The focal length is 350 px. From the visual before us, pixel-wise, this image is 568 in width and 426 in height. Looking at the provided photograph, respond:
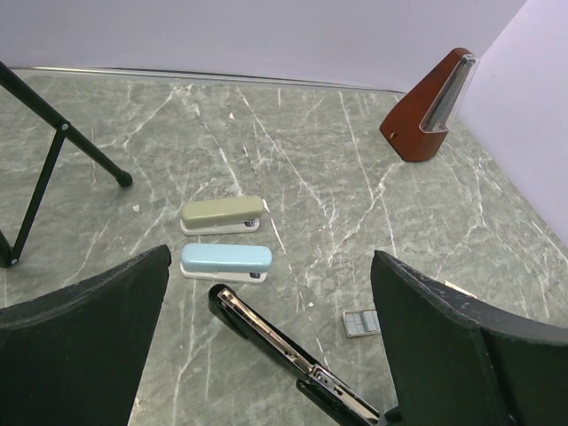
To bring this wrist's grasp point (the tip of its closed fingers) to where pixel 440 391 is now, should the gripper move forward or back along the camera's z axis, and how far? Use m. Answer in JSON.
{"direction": "back", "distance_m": 0.065}

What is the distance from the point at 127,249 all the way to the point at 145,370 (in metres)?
0.142

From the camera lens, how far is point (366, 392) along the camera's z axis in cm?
40.1

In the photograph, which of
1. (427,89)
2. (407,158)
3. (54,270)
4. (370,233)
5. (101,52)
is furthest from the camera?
(407,158)

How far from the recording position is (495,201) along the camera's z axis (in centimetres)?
70.8

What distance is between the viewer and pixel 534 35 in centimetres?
73.8

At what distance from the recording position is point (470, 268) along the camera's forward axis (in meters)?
0.571

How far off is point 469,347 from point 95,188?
47.7cm

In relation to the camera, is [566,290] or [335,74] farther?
[335,74]

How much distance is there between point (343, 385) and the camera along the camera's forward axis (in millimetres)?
374

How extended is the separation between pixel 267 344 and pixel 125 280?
29.5 centimetres

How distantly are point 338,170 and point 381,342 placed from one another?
0.976 ft

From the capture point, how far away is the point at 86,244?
40.4 cm

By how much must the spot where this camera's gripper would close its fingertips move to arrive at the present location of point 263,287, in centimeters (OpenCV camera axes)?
(-1.9, 7.3, 29.0)

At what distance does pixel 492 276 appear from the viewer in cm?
57.7

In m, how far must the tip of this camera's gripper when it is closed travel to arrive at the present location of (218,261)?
0.258

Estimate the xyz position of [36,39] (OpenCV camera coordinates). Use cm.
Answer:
(-38.1, -27.2, 53.3)

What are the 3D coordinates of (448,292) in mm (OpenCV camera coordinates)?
(47, 22, 97)

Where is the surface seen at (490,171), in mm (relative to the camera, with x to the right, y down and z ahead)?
(464, -97, 770)

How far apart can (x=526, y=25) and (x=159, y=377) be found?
0.963m

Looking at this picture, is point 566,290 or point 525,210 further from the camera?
point 525,210

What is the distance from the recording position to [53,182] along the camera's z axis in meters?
0.437

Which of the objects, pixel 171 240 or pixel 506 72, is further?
pixel 506 72

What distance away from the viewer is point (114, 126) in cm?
52.0

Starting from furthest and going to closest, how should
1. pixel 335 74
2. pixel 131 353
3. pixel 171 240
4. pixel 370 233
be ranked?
pixel 335 74
pixel 370 233
pixel 171 240
pixel 131 353

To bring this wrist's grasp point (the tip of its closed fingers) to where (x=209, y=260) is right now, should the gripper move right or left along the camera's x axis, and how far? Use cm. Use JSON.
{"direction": "left", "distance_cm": 7.8}

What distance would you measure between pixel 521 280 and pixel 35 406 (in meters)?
0.699
